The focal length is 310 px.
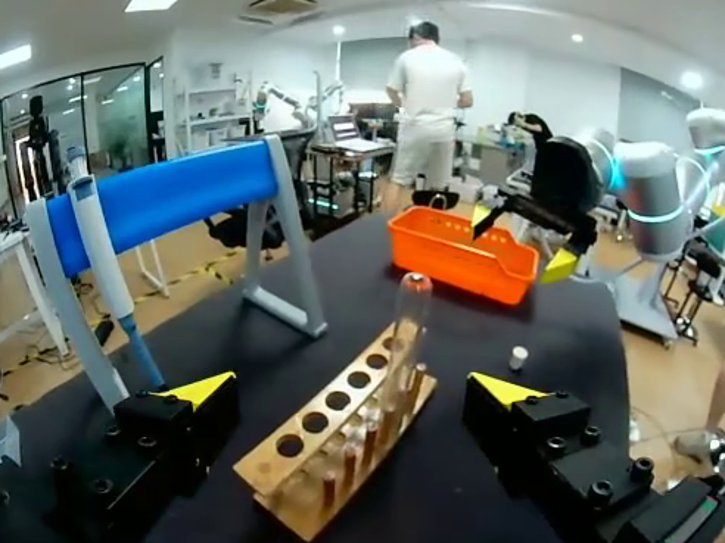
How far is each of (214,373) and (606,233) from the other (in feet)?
14.189

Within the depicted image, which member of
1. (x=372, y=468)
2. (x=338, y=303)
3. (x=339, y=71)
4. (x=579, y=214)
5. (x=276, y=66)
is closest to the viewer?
(x=372, y=468)

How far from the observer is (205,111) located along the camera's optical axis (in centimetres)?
379.3

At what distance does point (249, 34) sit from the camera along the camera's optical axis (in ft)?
12.256

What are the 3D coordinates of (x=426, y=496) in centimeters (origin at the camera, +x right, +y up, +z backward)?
(6.5, -22.1, -24.4)

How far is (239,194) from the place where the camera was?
1.044 feet

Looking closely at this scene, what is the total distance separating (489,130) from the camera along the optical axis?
3506 millimetres

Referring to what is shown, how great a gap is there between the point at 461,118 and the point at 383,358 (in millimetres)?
5114

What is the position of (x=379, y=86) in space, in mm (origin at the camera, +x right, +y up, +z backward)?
(332, 3313, -4895)

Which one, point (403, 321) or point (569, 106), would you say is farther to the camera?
point (569, 106)

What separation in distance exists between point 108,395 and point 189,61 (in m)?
4.952

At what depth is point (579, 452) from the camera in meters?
0.056

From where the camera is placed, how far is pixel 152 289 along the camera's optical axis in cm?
179.5

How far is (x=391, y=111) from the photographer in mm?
4840

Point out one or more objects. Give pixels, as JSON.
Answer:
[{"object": "rack", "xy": [342, 433]}]

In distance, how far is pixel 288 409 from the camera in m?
0.331

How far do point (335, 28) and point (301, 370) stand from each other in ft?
18.067

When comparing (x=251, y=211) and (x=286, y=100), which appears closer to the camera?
(x=251, y=211)
